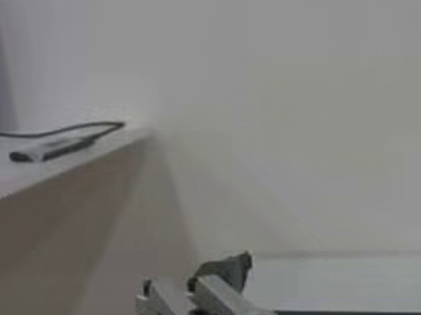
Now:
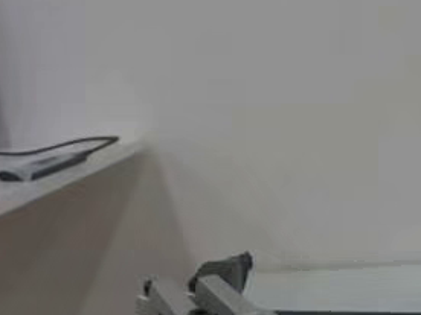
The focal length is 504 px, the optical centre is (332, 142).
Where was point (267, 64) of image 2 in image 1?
[271, 56]
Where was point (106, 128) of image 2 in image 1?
[112, 114]
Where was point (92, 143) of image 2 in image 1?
[99, 128]
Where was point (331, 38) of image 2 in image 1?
[334, 32]
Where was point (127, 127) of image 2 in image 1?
[133, 113]
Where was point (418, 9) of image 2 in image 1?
[420, 6]
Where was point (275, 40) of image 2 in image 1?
[279, 32]
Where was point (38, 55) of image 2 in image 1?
[48, 40]
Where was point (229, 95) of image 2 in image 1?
[233, 84]
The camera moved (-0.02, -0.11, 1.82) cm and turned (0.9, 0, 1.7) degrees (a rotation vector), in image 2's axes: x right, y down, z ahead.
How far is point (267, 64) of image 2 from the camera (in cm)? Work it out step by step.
Same point in image 1: (271, 56)
Lens distortion: small
Without the rotation = (271, 56) rotated by (-0.9, 0, -1.7) degrees = (269, 66)
Shift in x = 269 - 267 = 2 px, too small to triangulate
Estimated depth ≈ 67.4 cm
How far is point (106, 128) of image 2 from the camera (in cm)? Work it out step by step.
Same point in image 1: (112, 114)
Lens distortion: small
Without the rotation = (112, 114) rotated by (-0.9, 0, -1.7) degrees = (112, 128)
Shift in x = 112 - 106 = 6 px, too small to triangulate
Estimated depth ≈ 70.7 cm
